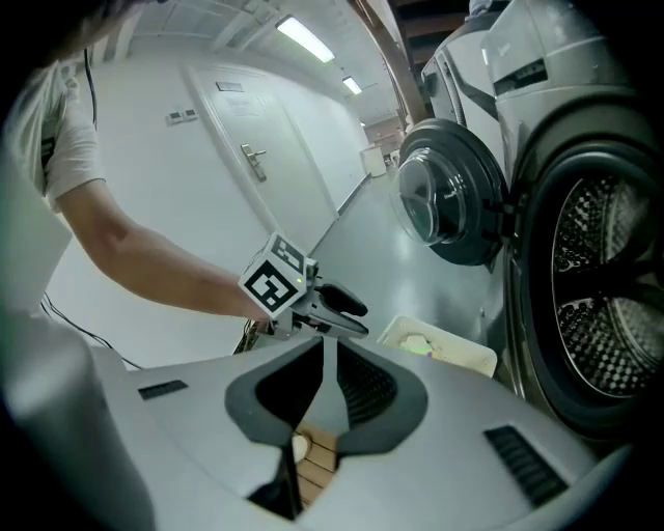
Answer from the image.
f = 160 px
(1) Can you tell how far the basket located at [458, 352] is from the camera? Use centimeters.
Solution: Somewhere near 39.9 centimeters.
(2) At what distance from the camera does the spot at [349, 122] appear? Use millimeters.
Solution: The spot at [349, 122] sits about 3223 millimeters away.
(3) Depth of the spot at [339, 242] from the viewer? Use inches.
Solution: 62.3 inches or so.
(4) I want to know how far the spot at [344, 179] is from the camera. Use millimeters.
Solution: It's about 2518 millimeters away.
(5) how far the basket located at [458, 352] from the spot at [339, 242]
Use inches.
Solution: They're about 52.4 inches apart.
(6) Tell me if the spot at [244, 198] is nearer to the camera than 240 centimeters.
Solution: yep
